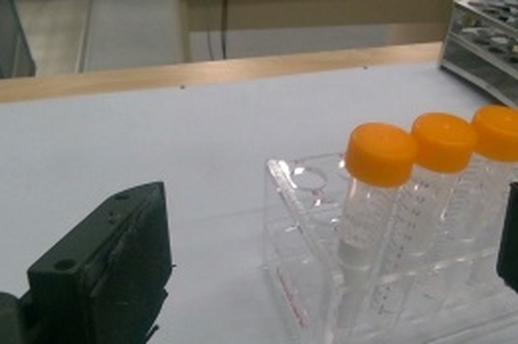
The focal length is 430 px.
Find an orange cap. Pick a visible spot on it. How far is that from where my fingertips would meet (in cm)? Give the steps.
Where the fingertips would meet: at (329, 224), depth ≈ 11.2 cm
Orange cap: at (443, 133), depth ≈ 13.5 cm
Forward = object depth - fingertip depth = 13.5 - 11.2 = 2.3 cm
Right of the fingertips ≈ 3.8 cm
Down from the fingertips ≈ -2.7 cm
Total distance = sqrt(forward^2 + right^2 + down^2) = sqrt(2.3^2 + 3.8^2 + (-2.7)^2) = 5.2 cm
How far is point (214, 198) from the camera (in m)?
0.288
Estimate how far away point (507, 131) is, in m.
0.138
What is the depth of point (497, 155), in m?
0.141
